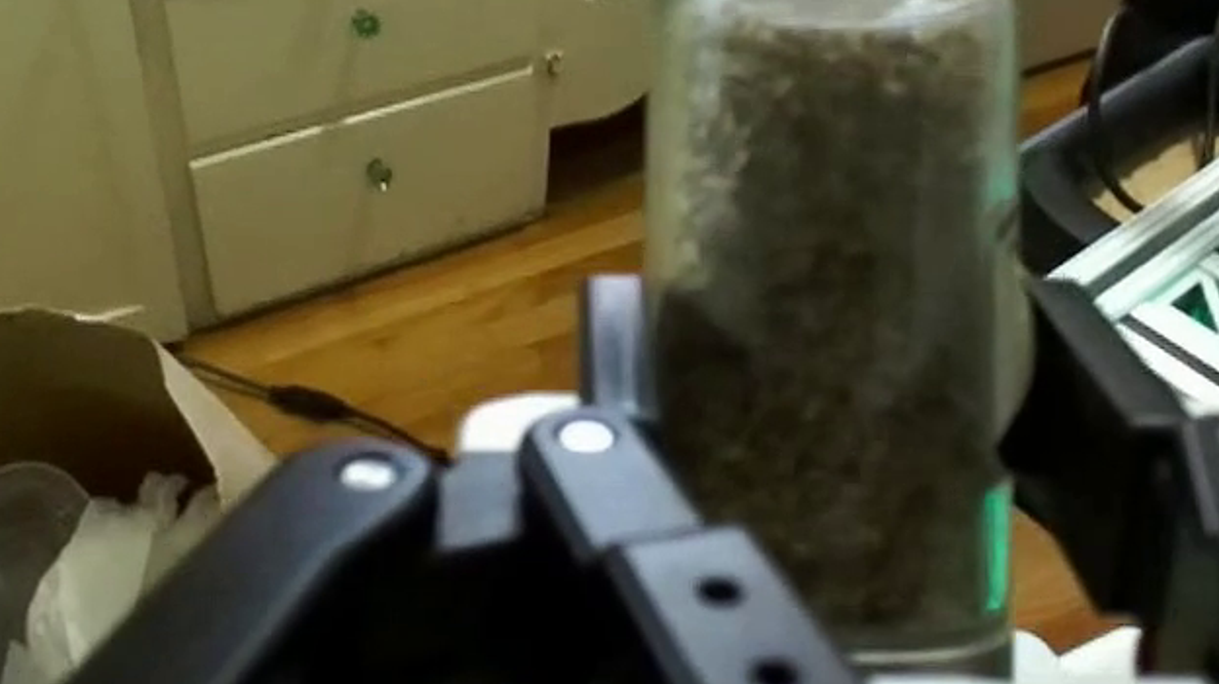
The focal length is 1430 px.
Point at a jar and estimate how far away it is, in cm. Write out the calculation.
Location: (839, 141)
Edge pixels: (646, 309), (1022, 290)
Apparent size = sqrt((1022 - 646)^2 + (309 - 290)^2) = 376 px
True size ≈ 4.1 cm
Depth = focal length * true size / apparent size = 1430 * 4.1 / 376 = 15.6 cm
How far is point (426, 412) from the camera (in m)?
1.728
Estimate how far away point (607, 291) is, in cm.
15.8
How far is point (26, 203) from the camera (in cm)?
158.5
